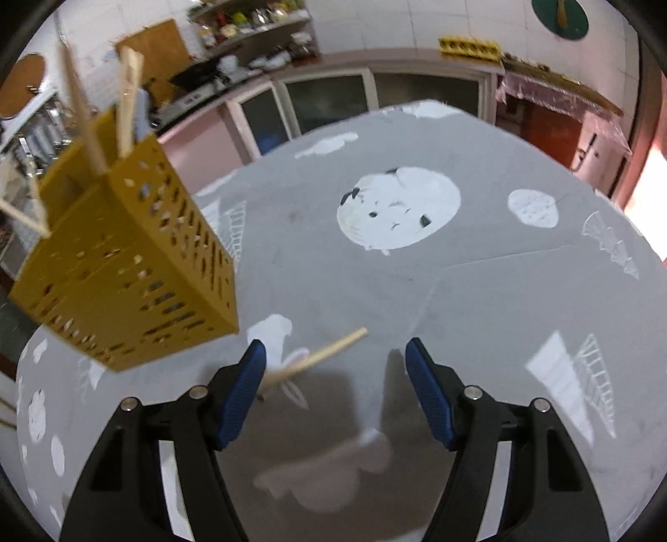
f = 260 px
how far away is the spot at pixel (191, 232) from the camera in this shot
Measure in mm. Around 146 mm
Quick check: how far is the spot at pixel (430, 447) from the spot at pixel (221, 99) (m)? Around 1.298 m
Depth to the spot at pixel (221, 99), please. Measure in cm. Around 88.2 cm
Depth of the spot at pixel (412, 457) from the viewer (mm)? Around 101 mm
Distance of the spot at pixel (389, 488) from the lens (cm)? Around 9.3 cm
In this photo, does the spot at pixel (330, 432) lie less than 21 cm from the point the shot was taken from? Yep
